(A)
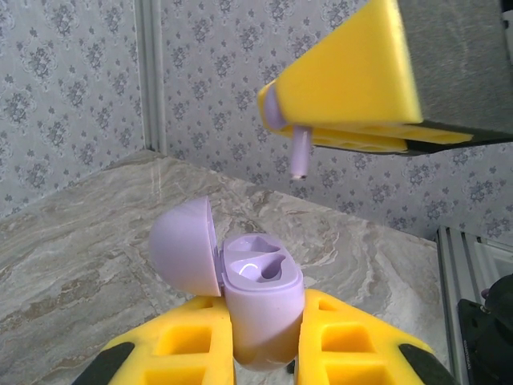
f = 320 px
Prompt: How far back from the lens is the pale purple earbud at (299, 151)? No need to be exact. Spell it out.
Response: Ninety-seven millimetres.

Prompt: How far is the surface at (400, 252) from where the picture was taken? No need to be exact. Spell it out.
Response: Five hundred seventy-four millimetres.

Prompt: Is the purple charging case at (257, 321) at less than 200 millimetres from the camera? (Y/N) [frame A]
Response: Y.

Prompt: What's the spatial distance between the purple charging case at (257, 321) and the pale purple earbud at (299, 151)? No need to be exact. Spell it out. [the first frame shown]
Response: Fifty-one millimetres.

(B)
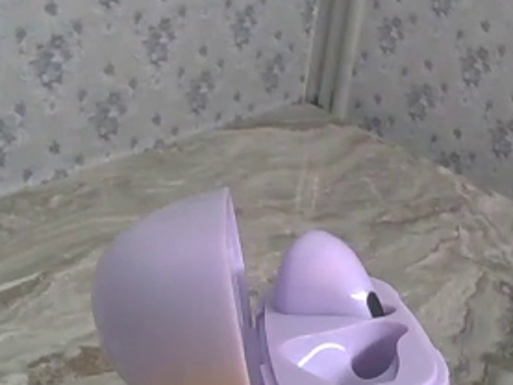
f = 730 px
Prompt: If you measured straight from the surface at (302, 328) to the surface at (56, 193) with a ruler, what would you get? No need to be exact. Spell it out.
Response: Five hundred eighty-seven millimetres.

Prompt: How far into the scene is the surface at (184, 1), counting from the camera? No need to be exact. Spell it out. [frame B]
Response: Seven hundred twenty-four millimetres.

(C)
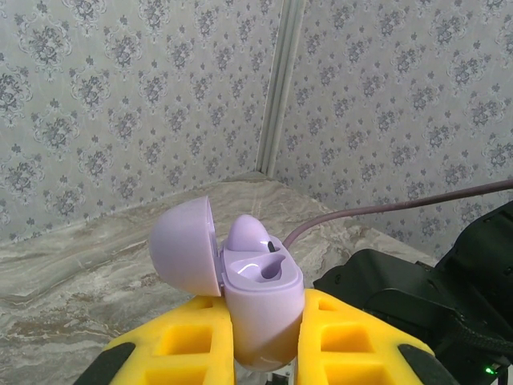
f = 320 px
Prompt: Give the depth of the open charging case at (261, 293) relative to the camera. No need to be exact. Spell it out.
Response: Seventy-one millimetres.

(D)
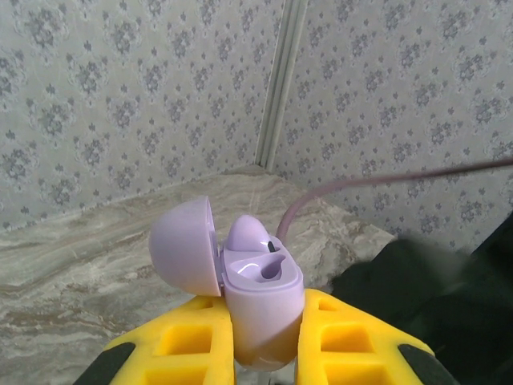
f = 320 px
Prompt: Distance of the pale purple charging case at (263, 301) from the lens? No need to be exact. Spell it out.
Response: Seventy-one millimetres.

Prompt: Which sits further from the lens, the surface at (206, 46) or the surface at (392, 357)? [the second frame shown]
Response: The surface at (206, 46).

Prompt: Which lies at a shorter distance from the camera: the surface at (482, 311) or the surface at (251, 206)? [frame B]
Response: The surface at (482, 311).

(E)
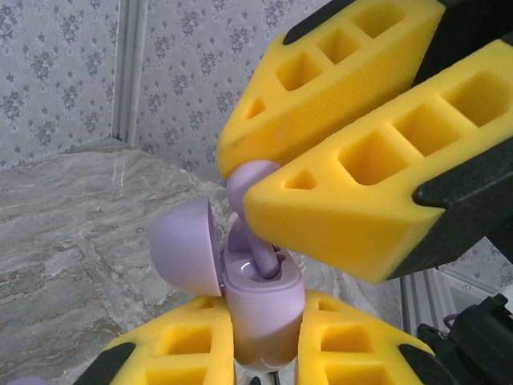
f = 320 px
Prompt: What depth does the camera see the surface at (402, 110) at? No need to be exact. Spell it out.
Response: Sixty-three millimetres.

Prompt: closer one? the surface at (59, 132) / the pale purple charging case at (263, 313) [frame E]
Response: The pale purple charging case at (263, 313).

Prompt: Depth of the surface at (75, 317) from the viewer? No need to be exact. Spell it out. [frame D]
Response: Three hundred seventy-eight millimetres.

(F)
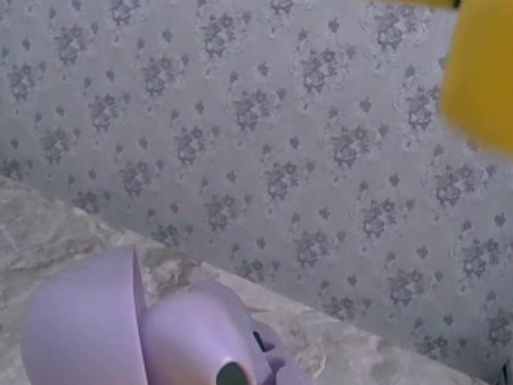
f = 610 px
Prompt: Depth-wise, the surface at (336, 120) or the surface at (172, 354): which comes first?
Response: The surface at (172, 354).

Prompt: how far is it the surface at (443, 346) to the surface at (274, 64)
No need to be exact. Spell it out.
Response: Three hundred seventy-five millimetres.

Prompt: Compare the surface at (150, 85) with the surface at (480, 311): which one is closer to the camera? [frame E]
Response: The surface at (480, 311).

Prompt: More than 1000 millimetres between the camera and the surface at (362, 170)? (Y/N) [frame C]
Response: N.

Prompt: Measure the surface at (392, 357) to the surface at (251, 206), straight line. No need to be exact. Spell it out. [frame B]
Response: Five hundred seventy-seven millimetres.

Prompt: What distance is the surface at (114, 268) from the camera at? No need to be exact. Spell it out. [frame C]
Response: Four hundred eighty-two millimetres.

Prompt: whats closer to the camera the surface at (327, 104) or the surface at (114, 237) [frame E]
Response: The surface at (327, 104).

